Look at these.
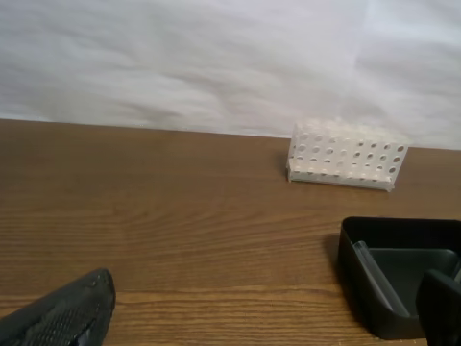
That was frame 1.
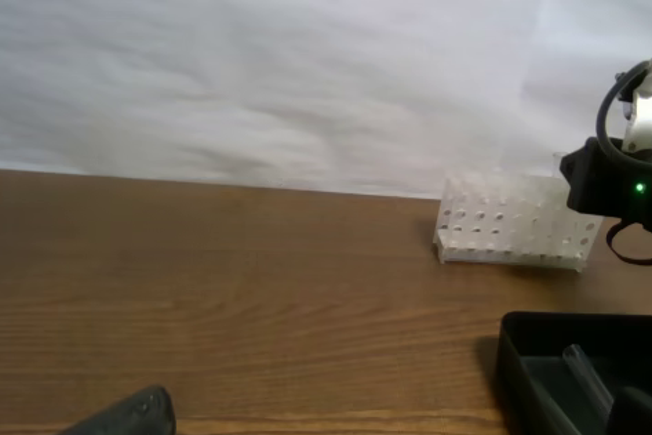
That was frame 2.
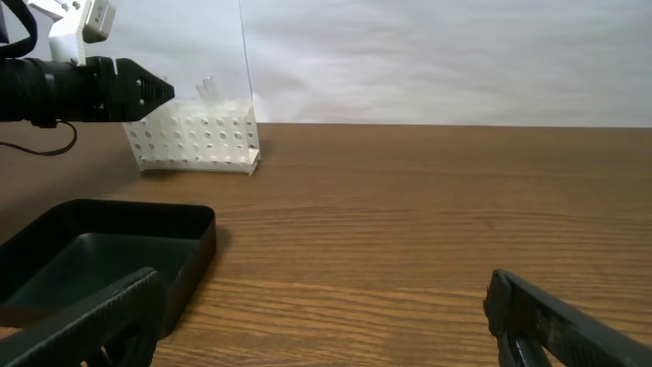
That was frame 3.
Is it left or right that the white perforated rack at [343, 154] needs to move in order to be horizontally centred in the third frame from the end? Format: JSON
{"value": "left"}
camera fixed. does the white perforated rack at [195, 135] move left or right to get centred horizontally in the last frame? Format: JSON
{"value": "right"}
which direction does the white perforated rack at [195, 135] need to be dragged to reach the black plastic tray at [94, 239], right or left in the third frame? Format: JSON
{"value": "left"}
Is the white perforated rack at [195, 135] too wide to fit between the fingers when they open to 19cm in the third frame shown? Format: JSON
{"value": false}
